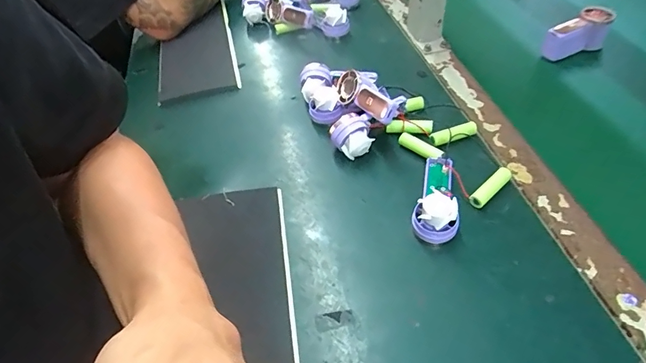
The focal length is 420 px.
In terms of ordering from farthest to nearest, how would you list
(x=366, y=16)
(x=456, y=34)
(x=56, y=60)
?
1. (x=456, y=34)
2. (x=366, y=16)
3. (x=56, y=60)

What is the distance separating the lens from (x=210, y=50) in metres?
0.655

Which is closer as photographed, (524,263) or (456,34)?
(524,263)

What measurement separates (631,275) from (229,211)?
1.152 ft

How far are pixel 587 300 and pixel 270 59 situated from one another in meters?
0.498

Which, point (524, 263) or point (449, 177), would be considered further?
point (449, 177)

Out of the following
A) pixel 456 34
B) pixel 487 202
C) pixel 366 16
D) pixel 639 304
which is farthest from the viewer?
pixel 456 34

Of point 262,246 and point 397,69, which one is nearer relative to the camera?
point 262,246

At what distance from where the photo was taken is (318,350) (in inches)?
12.71

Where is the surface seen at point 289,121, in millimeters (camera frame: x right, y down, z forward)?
(-41, -75, 523)

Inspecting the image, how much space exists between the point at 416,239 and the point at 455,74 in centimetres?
27.1

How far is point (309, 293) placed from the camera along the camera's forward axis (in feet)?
1.164

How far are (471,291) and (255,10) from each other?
1.842ft

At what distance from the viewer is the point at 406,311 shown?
0.342 m

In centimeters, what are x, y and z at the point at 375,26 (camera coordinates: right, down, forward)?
(8.5, -25.1, 67.8)

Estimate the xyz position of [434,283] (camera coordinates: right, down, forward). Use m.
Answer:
(0.094, 0.086, 0.357)

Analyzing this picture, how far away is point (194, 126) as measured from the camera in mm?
539

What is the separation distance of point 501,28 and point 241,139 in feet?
1.404

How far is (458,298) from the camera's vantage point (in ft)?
1.132

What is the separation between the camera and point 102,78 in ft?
1.053

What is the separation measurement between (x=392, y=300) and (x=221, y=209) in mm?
185

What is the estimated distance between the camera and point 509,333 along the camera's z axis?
0.320 meters

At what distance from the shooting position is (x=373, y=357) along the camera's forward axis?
12.52 inches
